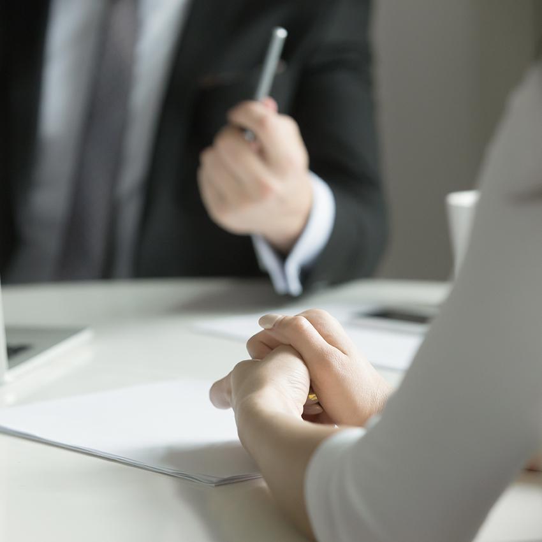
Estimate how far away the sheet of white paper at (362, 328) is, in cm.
131.7
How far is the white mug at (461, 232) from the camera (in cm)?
132.5
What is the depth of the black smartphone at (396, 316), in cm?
137.0
